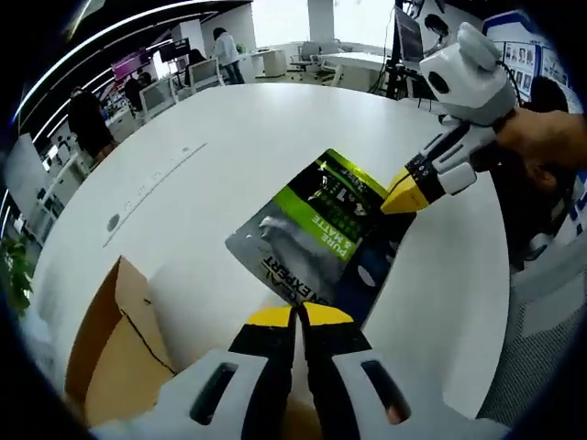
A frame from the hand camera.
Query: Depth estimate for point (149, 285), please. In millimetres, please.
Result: ~166 mm
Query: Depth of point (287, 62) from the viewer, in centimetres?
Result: ~355.8 cm
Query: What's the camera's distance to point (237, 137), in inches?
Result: ~13.2 in
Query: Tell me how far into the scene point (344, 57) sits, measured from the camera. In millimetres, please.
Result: ~1408 mm
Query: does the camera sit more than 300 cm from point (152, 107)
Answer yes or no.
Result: no
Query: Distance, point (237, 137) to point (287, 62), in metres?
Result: ~4.836 m
